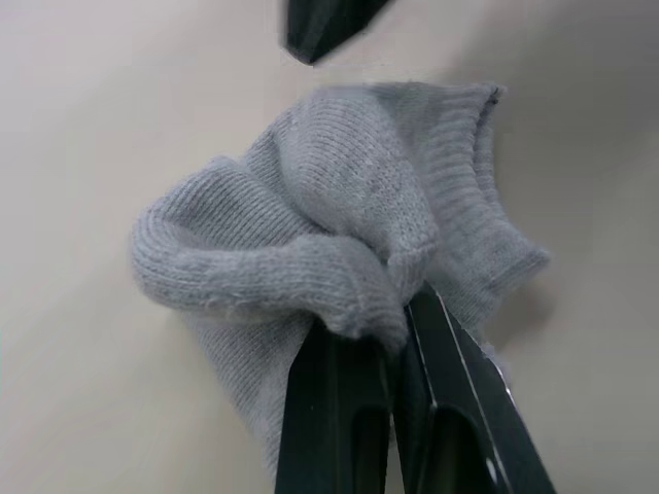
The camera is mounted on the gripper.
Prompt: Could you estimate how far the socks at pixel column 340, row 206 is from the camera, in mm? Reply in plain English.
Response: From the viewpoint of this photo, the socks at pixel column 340, row 206 is 84 mm away.

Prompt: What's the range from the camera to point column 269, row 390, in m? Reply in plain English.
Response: Measured from the camera, point column 269, row 390 is 0.086 m away.

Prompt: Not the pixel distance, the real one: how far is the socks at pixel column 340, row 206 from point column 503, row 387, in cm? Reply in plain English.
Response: The segment joining the socks at pixel column 340, row 206 and point column 503, row 387 has a length of 4.5 cm.

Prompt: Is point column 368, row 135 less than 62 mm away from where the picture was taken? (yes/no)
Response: no

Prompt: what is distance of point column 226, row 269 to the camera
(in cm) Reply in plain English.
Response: Point column 226, row 269 is at a depth of 6.4 cm.

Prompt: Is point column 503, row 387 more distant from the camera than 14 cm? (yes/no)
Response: no

